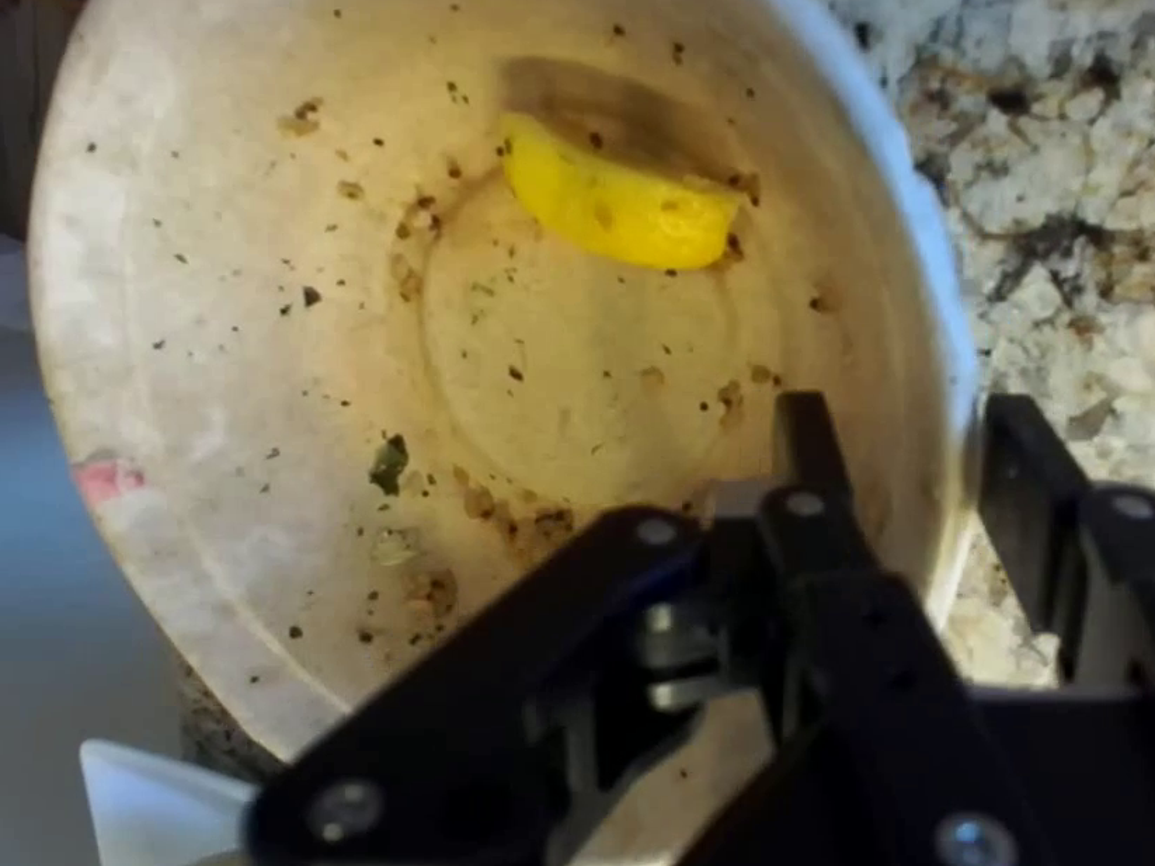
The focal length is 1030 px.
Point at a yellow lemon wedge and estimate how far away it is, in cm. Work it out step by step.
Location: (643, 216)
Opposite edges: (588, 251), (621, 161)
Span in pixels = sqrt((621 - 588)^2 + (251 - 161)^2) = 96 px
Actual span: about 1.9 cm
Depth = focal length * actual span / span in pixels = 1030 * 1.9 / 96 = 20.4 cm
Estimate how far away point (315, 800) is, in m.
0.081
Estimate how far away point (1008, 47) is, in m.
0.202
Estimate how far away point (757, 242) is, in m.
0.206
